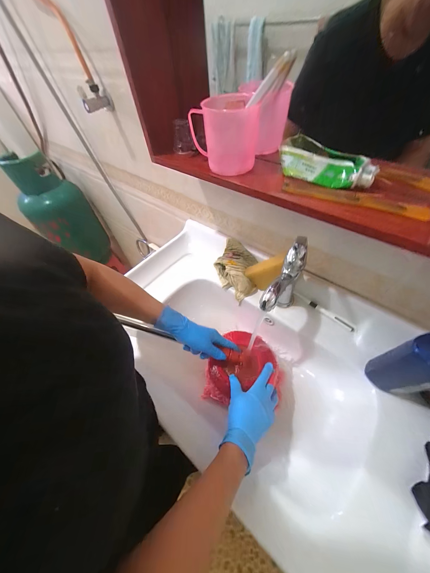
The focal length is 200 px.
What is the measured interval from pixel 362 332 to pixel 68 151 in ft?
4.81

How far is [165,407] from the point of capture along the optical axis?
15.87 inches

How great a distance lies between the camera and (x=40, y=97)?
0.83 metres

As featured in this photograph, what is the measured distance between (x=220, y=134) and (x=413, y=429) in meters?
0.62

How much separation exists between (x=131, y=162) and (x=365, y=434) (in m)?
1.00

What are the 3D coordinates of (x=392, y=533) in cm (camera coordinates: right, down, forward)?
(26.4, 36.8, 30.3)

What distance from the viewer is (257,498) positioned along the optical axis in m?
0.33

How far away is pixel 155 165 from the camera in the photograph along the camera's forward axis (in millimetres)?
663

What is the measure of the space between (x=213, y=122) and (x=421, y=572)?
0.71 metres

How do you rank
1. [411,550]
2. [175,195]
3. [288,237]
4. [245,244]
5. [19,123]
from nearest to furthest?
[411,550] < [288,237] < [245,244] < [175,195] < [19,123]

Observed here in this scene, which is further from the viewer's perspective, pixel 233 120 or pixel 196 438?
pixel 196 438

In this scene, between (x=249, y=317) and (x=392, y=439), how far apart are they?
0.38 meters

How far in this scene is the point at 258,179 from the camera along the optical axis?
0.36m

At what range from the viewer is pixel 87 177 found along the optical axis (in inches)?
42.94

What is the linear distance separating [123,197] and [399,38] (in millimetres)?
1006

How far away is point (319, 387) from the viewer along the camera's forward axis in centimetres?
48.6

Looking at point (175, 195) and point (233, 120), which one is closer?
point (233, 120)

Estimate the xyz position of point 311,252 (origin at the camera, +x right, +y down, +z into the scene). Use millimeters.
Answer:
(235, -82, 497)

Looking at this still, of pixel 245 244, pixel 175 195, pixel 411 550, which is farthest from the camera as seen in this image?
pixel 175 195

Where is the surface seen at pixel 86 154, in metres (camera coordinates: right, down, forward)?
(-0.585, -0.600, 0.929)

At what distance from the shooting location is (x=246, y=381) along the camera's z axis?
0.48 meters

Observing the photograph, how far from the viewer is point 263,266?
20.65 inches

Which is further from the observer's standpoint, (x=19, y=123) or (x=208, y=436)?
(x=19, y=123)
